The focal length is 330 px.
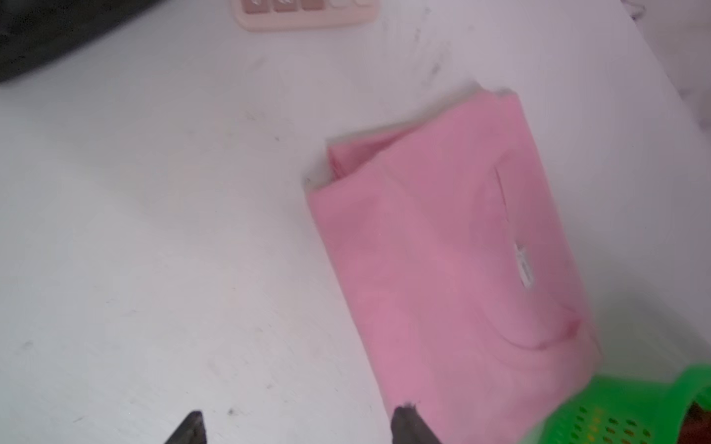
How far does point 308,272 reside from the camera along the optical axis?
0.240 metres

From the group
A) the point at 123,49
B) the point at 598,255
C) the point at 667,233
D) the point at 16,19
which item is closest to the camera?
the point at 16,19

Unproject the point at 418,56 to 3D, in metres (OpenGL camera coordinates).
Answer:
(0.050, 0.130, -0.297)

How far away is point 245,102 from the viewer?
0.228m

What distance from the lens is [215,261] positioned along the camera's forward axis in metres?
0.212

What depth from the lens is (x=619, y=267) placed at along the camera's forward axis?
396mm

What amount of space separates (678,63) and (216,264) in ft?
1.908

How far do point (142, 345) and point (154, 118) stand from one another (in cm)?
13.6

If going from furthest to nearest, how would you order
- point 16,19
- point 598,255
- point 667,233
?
point 667,233
point 598,255
point 16,19

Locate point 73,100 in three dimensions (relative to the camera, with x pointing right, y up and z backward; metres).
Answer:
(-0.171, 0.070, -0.181)

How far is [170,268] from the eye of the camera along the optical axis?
0.198 metres

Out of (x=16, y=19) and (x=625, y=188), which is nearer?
(x=16, y=19)

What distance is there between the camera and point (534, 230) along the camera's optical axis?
325 millimetres

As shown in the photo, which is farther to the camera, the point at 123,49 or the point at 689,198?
the point at 689,198

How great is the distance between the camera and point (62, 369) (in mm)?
169

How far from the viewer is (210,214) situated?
0.212 m

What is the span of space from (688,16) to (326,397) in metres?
0.546

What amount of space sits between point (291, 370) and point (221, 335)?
2.19 inches

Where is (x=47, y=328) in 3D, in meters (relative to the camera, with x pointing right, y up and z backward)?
(-0.180, -0.058, -0.167)

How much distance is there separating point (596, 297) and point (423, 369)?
0.713 feet

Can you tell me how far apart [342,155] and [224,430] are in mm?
200

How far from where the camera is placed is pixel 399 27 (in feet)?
0.951

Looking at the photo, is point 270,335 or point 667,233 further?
point 667,233
